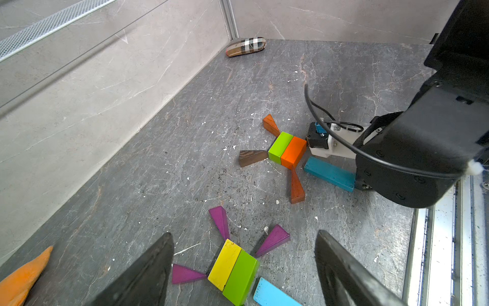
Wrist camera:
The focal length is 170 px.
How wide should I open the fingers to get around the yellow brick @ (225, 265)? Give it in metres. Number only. 0.029
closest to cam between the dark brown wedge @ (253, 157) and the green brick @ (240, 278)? green brick
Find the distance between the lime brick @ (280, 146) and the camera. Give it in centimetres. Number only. 36.6
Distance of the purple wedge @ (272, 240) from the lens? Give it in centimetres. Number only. 27.0
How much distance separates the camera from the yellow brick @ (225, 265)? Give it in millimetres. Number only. 266
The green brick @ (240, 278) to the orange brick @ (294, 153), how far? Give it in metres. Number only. 0.220
